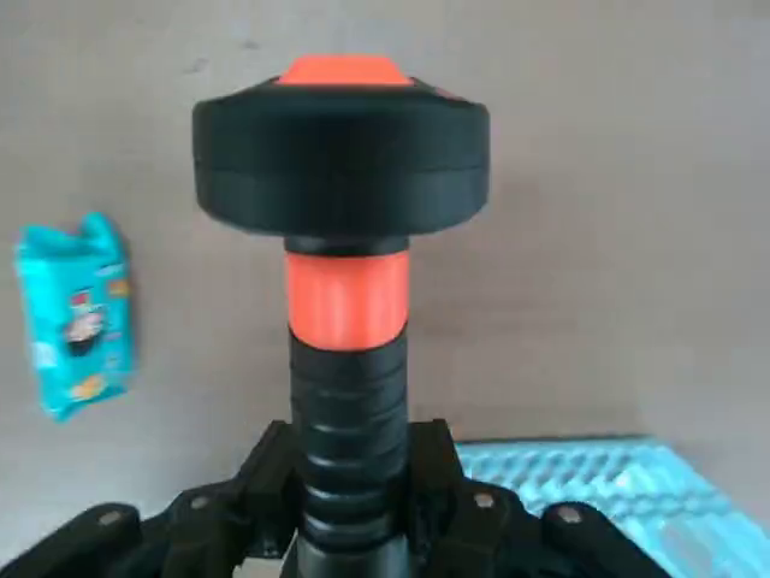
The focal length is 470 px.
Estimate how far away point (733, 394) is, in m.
0.41
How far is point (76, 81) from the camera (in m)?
0.27
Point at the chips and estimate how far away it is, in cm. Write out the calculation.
Position in the image: (76, 313)
Endpoints: (66, 232), (96, 401)
Span in pixels = √((96 − 66)² + (401 − 232)²) = 172 px
Actual span ≈ 11.3 cm
Depth = focal length × actual span / span in pixels = 470 × 11.3 / 172 = 30.9 cm
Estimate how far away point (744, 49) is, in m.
0.30
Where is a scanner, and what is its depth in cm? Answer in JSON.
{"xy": [343, 158], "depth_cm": 7.1}
